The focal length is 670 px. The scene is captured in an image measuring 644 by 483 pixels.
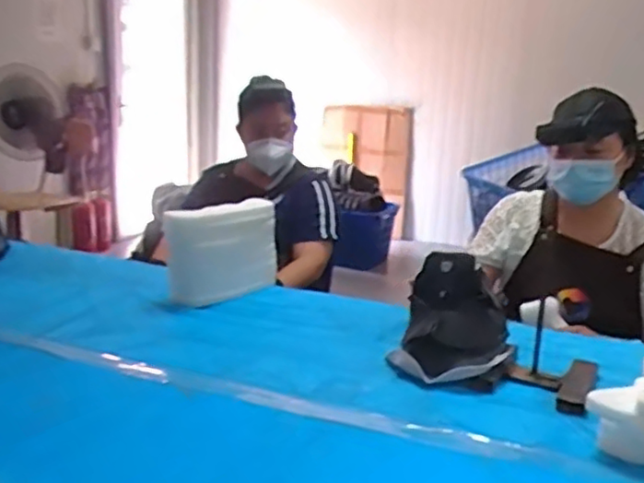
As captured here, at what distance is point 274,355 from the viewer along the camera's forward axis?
1168mm

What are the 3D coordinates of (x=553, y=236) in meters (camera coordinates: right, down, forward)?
(0.534, -0.012, 1.550)

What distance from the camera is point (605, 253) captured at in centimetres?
148.7

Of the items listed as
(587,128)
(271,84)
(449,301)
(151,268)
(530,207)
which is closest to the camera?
(449,301)

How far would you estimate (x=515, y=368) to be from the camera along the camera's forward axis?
1.084m

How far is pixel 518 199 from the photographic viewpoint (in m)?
1.590

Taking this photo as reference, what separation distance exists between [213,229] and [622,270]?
908 millimetres

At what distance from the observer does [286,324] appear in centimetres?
135.6

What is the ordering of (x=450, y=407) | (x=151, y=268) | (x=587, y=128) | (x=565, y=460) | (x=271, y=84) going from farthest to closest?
(x=271, y=84), (x=151, y=268), (x=587, y=128), (x=450, y=407), (x=565, y=460)

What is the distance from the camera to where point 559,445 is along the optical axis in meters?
0.866

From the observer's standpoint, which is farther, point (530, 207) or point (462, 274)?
point (530, 207)

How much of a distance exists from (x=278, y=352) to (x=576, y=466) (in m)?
0.537

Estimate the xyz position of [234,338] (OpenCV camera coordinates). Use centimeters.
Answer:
(-16.3, 18.1, 125.0)

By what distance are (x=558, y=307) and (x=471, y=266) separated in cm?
38.5

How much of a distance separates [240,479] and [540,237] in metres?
1.014

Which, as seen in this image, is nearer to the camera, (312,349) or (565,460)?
(565,460)

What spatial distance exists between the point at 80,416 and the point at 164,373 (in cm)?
19.2

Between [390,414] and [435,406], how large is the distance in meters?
0.069

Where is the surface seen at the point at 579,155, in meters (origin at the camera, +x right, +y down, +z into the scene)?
(0.544, -0.182, 1.417)

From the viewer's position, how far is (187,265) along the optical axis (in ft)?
5.014

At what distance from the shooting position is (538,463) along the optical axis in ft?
2.721

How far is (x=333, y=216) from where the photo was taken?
7.392 feet

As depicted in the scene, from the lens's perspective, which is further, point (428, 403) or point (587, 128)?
point (587, 128)
